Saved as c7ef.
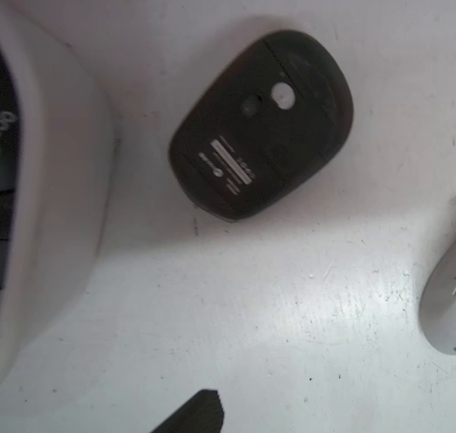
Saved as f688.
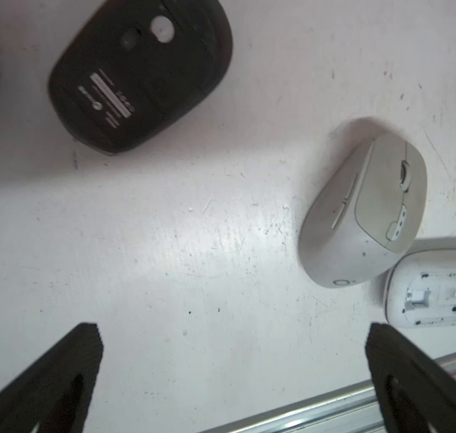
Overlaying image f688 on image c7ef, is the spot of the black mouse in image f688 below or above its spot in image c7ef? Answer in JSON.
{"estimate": "above"}

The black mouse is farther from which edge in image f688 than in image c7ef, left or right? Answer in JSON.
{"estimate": "right"}

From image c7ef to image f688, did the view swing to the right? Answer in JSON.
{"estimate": "yes"}

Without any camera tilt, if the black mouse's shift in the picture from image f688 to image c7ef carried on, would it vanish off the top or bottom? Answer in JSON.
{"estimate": "bottom"}

